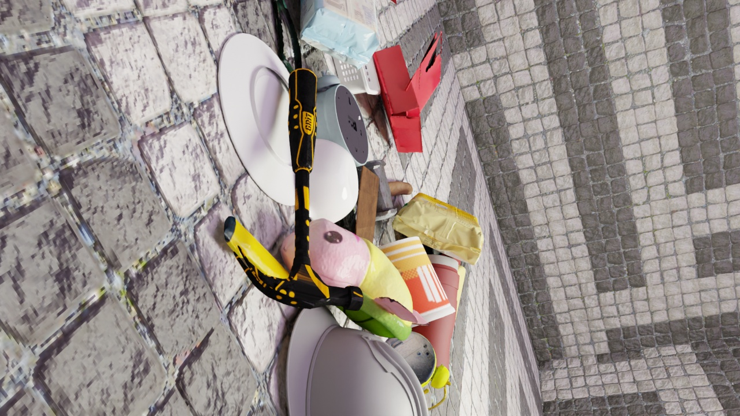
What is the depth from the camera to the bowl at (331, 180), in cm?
68.3
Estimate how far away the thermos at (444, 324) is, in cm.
88.5
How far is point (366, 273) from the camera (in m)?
0.587
